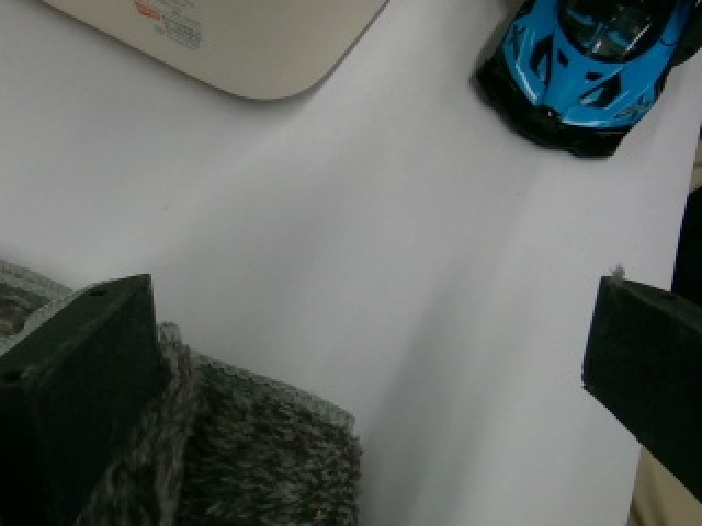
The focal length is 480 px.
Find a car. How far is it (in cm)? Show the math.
Pixel: (573, 75)
Edges: (507, 32), (661, 89)
Apparent span = √((661 - 507)² + (89 - 32)²) = 164 px
Physical span ≈ 6.6 cm
Depth = focal length · physical span / apparent span = 480 · 6.6 / 164 = 19.3 cm
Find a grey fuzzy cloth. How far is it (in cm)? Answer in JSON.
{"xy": [240, 454], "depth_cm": 11.9}
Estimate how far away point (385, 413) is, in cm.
15.3
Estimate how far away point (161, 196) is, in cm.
17.6
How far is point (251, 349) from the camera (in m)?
0.16
